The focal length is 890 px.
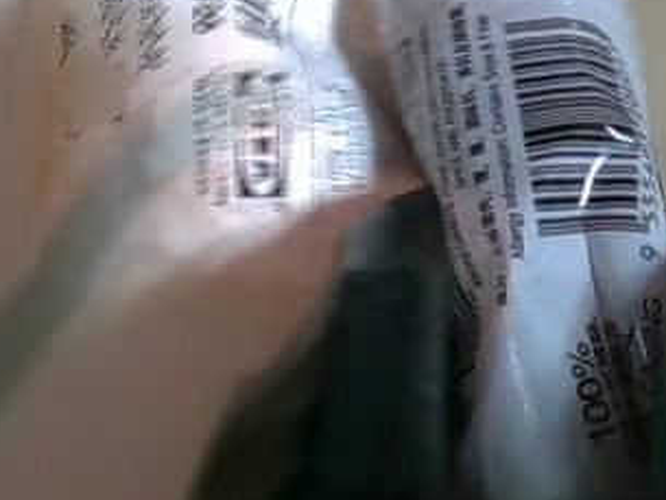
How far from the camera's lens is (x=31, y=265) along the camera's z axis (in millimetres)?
103

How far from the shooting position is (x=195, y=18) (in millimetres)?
116

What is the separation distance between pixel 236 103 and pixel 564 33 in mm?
42

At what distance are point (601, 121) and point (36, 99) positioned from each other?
7.0 centimetres

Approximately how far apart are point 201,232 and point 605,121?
1.85 inches

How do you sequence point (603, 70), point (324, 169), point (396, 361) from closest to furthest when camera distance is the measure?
point (396, 361)
point (603, 70)
point (324, 169)

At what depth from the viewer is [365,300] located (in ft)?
0.23

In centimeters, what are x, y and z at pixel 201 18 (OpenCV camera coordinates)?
(-1.7, -3.0, 11.6)

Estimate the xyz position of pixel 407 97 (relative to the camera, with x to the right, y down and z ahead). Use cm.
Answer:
(0.8, -1.8, 10.1)

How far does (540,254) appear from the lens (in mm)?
77

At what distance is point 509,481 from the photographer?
0.236ft

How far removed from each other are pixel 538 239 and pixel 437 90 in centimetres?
2.4

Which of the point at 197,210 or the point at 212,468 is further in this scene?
the point at 197,210

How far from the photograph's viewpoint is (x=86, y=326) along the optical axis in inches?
3.90

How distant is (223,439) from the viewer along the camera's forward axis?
6.7cm

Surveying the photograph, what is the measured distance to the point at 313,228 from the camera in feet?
0.34

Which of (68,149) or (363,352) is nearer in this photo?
(363,352)

